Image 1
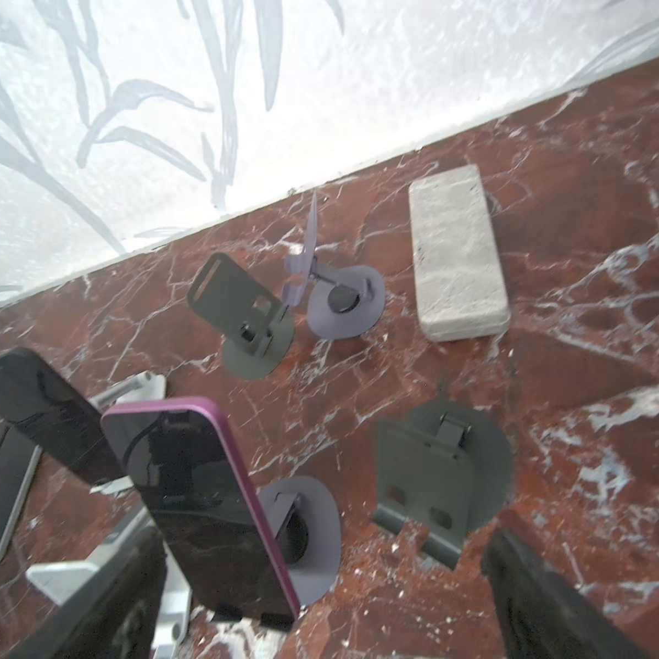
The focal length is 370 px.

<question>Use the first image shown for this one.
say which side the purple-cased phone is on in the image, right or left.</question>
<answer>Left.</answer>
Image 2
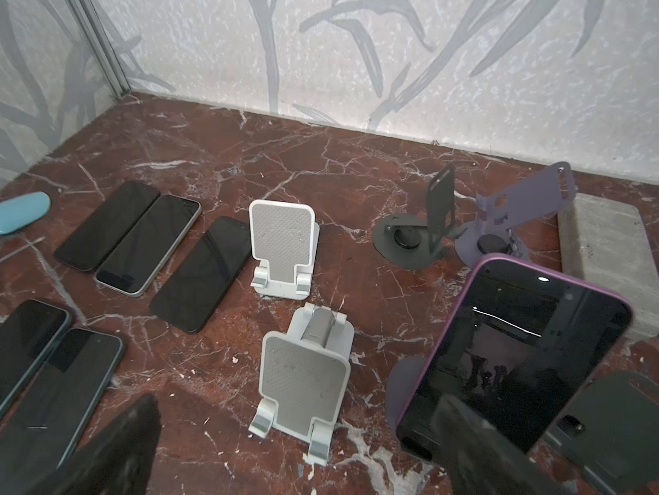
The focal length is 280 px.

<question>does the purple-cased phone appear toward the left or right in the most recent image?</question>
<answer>Right.</answer>
